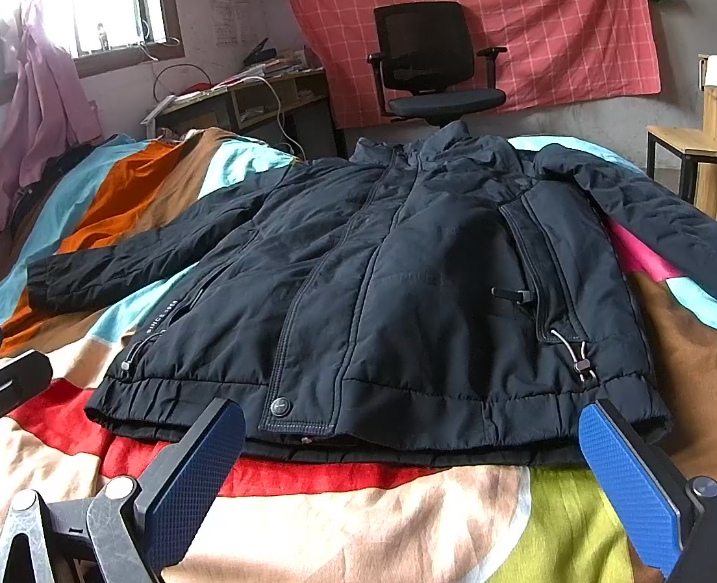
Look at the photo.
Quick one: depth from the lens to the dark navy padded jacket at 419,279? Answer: 30.2 centimeters
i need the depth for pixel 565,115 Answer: 174.4 centimeters
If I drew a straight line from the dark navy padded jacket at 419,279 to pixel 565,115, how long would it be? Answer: 198.8 centimeters
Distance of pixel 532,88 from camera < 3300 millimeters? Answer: yes
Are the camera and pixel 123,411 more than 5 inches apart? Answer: yes
